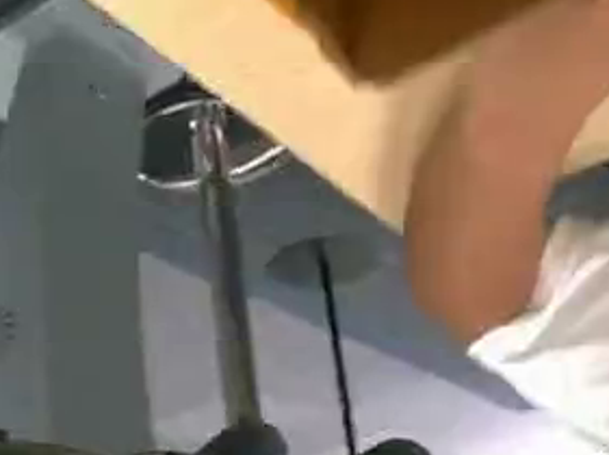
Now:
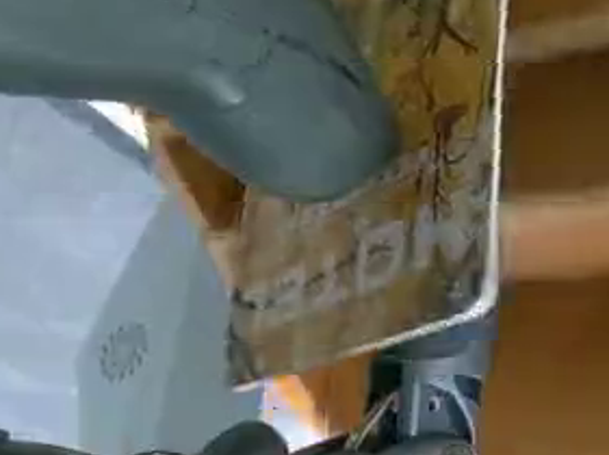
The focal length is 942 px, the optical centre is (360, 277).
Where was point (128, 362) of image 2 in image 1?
out of view
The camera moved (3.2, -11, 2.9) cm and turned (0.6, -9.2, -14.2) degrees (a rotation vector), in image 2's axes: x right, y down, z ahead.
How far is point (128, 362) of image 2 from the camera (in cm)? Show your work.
Match in image 1: out of view, so can't triangulate
Depth by eye ≈ 132.3 cm
